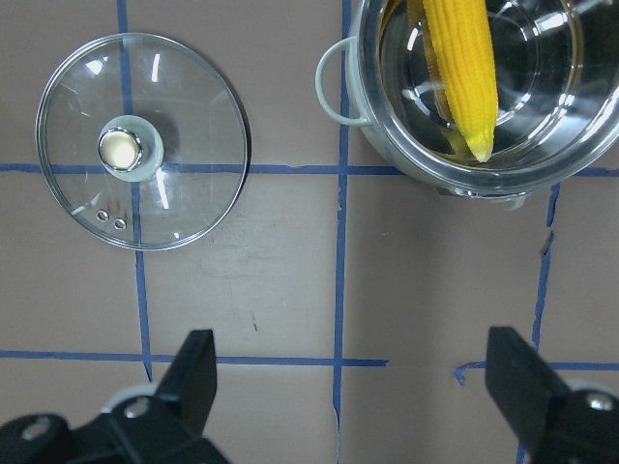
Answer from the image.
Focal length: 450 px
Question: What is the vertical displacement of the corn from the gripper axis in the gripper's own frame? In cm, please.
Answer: 12.9 centimetres up relative to the gripper axis.

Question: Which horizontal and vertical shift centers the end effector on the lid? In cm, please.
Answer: The offset is 19.8 centimetres left and 6.5 centimetres up.

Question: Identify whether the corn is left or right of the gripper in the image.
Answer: It's right for the corn.

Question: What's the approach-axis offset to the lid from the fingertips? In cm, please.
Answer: Roughly 31.9 centimetres.

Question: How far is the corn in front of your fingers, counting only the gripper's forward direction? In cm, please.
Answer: Around 27.4 centimetres to go.

